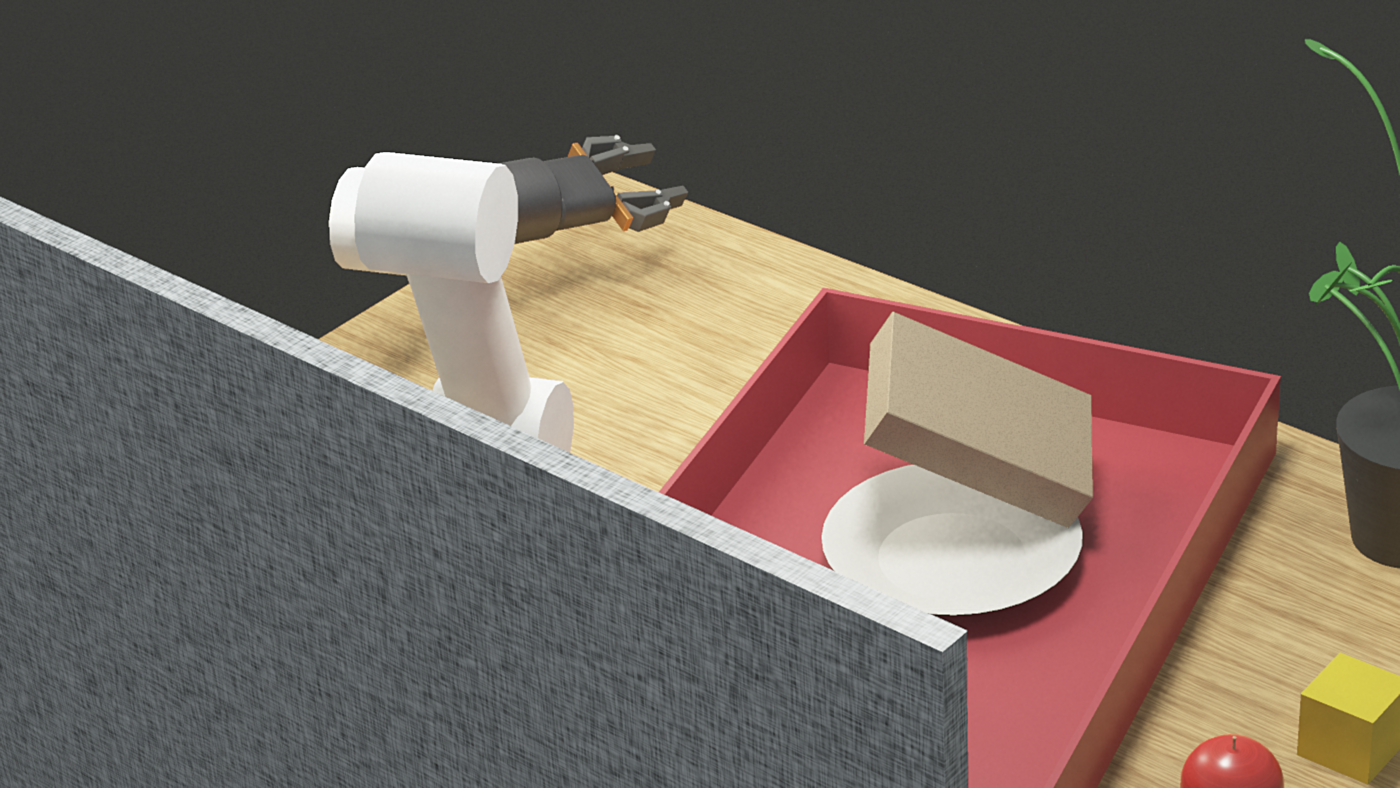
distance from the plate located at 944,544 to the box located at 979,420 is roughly 0.1 m
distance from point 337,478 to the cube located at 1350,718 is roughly 0.8 m
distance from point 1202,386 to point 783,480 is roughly 0.3 m
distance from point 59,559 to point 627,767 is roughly 0.5 m
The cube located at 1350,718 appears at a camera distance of 2.1 m.
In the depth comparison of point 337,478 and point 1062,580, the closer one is point 337,478.
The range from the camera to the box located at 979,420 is 2.3 m.
